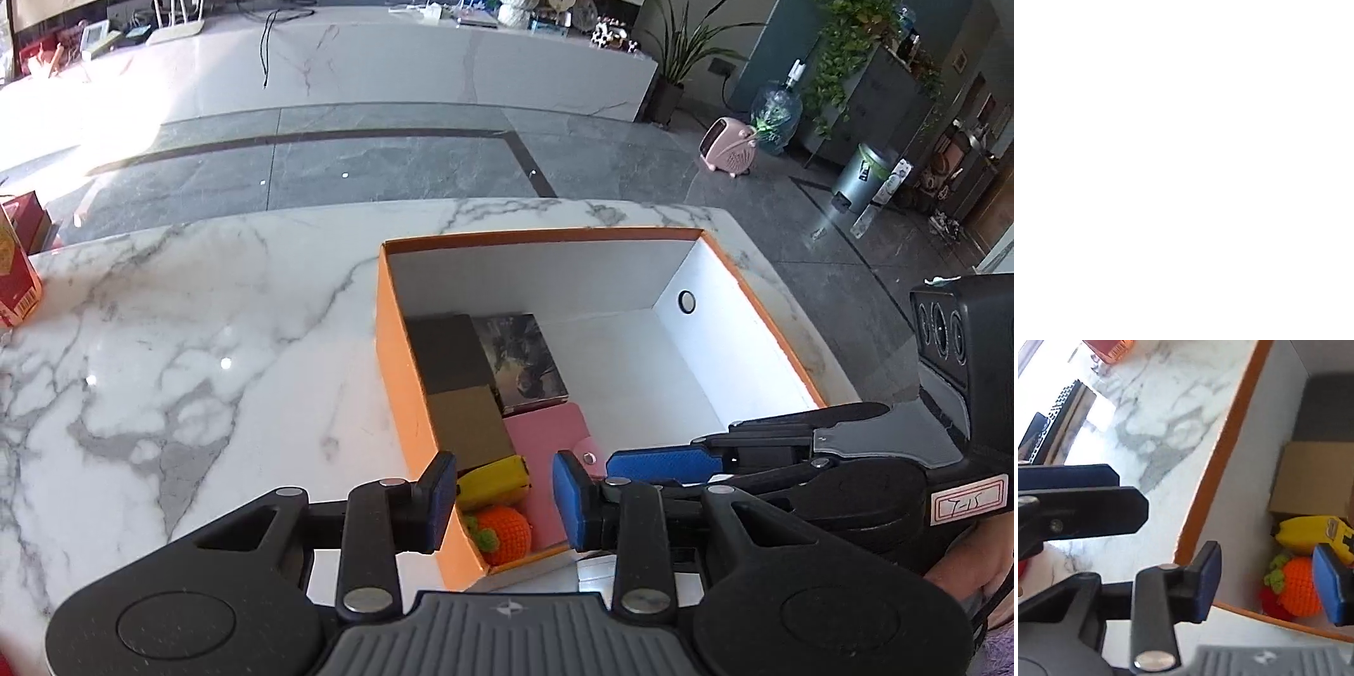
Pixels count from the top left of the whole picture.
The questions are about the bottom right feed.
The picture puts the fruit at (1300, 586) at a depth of 23.0 centimetres.
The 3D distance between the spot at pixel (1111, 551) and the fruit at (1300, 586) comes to 24.4 centimetres.
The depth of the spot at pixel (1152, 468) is 43.2 centimetres.
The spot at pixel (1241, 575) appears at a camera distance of 24.6 centimetres.
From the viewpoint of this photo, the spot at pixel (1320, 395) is 28.8 centimetres away.
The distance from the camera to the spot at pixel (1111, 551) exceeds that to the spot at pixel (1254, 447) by 16.9 centimetres.
